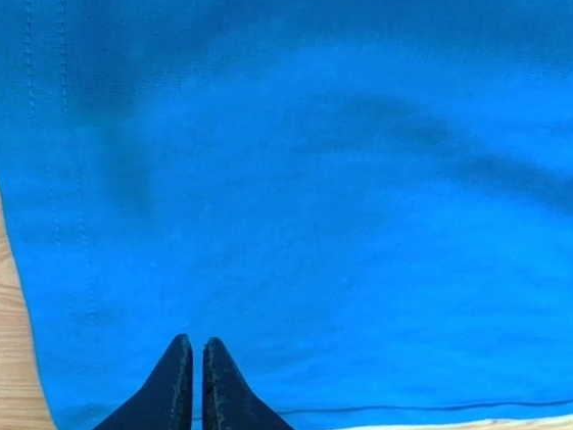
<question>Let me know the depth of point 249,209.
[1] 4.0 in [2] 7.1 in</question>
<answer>2</answer>
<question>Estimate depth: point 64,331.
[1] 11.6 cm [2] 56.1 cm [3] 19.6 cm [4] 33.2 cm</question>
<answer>3</answer>
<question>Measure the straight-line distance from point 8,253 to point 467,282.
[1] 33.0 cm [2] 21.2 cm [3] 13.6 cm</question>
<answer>3</answer>
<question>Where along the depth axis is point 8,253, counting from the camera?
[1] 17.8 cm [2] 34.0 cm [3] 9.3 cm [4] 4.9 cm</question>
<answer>1</answer>
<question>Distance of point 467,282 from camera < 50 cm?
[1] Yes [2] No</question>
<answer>1</answer>
